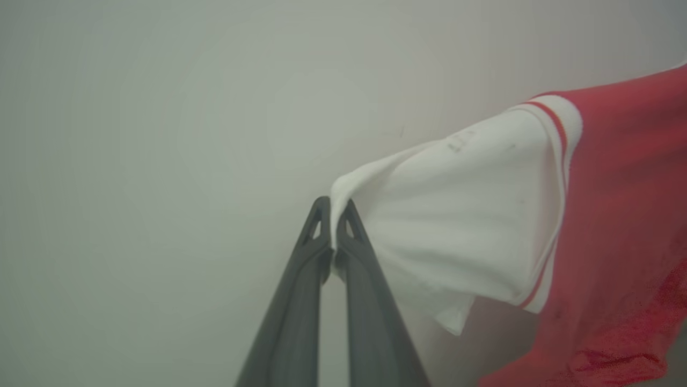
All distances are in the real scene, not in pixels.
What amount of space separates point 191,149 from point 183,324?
0.198 meters

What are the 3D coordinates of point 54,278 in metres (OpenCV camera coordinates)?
(-0.306, 0.099, 0.261)

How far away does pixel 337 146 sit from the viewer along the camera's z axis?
24.5 centimetres

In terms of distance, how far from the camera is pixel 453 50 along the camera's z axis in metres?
0.229

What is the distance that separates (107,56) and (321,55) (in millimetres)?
182

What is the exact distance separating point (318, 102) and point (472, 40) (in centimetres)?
14.8

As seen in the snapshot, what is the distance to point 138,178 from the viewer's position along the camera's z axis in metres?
0.240

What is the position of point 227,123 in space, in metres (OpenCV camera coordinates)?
(-0.102, -0.055, 0.233)

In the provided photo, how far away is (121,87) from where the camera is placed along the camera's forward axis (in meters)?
0.220

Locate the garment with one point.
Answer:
(617, 214)

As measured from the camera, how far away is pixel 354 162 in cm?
24.9

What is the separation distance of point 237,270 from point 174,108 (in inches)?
6.55

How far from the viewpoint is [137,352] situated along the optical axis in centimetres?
29.2

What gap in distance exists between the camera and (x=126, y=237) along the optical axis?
10.02 inches

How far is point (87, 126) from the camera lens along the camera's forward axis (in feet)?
0.739
